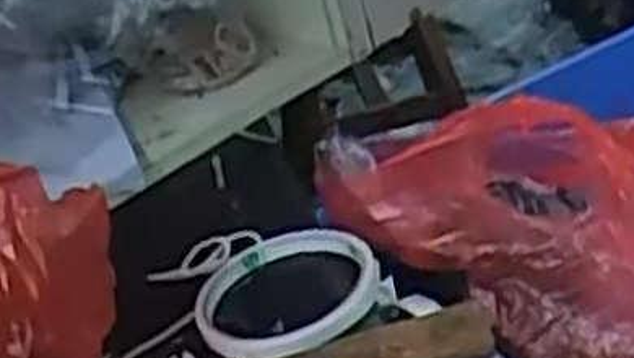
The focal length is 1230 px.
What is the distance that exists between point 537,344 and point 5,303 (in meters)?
0.334

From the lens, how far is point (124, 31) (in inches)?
28.39

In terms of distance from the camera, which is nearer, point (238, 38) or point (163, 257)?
point (163, 257)

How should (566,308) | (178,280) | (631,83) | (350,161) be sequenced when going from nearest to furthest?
1. (178,280)
2. (566,308)
3. (350,161)
4. (631,83)

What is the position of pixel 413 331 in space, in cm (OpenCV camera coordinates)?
(3.9, 6.1, 49.5)

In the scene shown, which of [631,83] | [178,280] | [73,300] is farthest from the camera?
[631,83]

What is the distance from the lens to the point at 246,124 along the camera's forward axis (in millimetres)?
746

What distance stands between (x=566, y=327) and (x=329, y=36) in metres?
0.233

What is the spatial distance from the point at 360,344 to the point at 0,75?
31.2cm

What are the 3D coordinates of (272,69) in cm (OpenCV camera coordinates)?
(-2.8, -6.9, 77.5)

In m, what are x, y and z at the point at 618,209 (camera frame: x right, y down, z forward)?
(0.171, 0.017, 0.697)

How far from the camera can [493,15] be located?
2.330 metres

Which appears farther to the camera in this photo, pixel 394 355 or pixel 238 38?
pixel 238 38

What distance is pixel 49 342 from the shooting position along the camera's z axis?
47.5 cm

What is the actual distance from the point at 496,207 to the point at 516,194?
59 millimetres

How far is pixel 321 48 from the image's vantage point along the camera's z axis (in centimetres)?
77.7

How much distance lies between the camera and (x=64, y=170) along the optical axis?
0.717 m

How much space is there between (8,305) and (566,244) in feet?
1.102

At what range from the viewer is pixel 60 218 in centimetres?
48.4

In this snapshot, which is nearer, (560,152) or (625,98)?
(560,152)

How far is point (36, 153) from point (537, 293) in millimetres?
296

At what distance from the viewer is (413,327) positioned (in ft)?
1.630

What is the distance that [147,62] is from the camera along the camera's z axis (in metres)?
0.788
